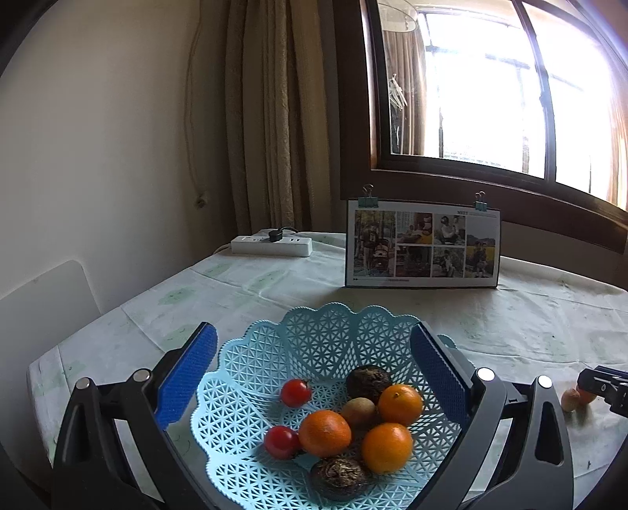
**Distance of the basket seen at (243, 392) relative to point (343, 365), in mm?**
103

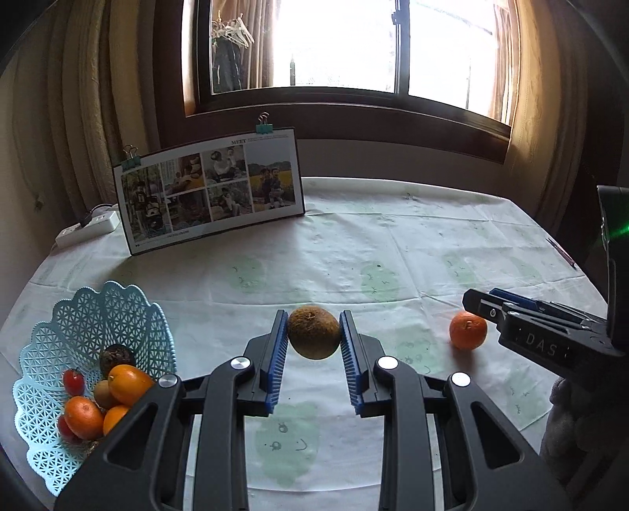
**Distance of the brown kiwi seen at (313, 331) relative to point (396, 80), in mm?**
914

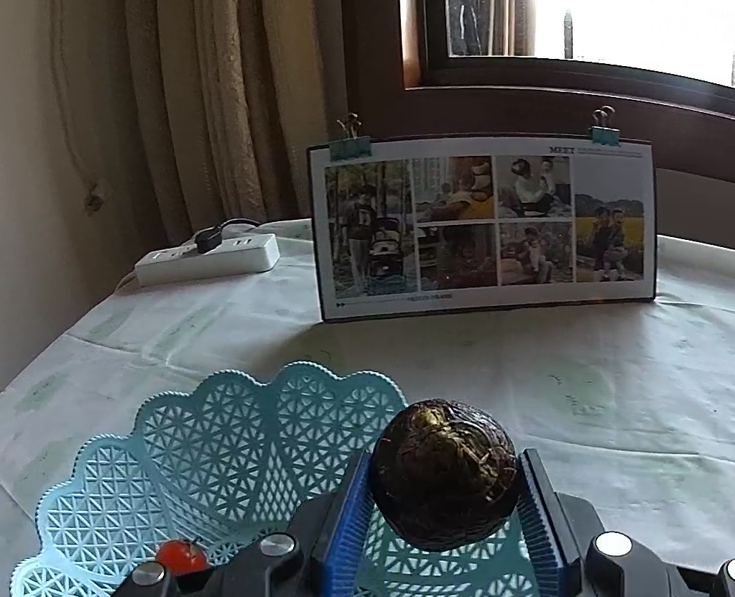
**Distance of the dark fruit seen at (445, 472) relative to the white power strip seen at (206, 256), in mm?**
447

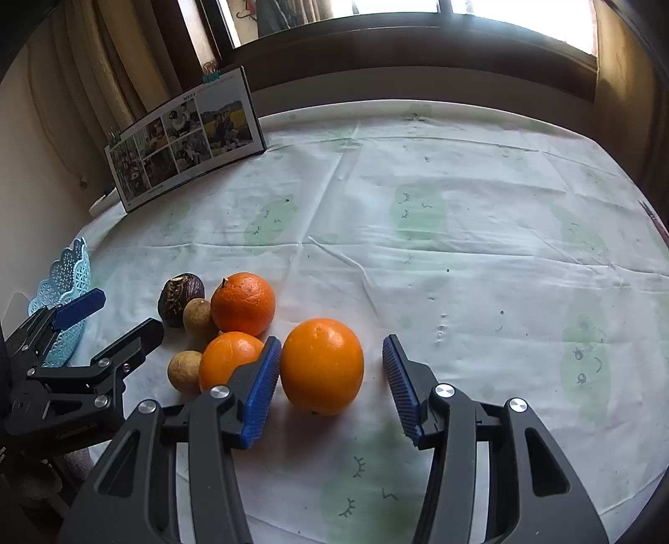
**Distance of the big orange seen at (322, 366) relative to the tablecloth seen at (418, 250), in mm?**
103

